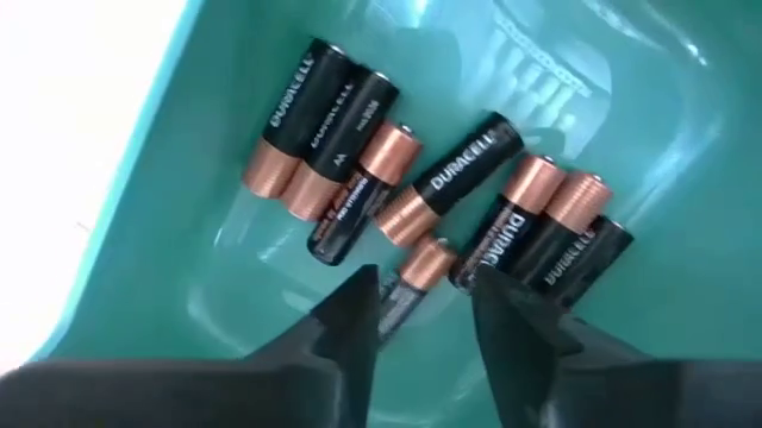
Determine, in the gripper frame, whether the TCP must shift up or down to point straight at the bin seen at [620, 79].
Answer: For pointing at the bin seen at [620, 79], the required vertical shift in the gripper's frame is up.
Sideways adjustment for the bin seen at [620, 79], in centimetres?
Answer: Best guess: 5.7 cm to the right.
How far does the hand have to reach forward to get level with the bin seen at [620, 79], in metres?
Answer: It's 0.022 m.
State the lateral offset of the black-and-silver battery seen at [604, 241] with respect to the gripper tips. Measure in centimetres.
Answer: Roughly 5.7 cm to the right for the black-and-silver battery seen at [604, 241].
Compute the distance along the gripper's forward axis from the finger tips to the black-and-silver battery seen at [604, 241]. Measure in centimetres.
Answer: I'd say 1.3 cm.
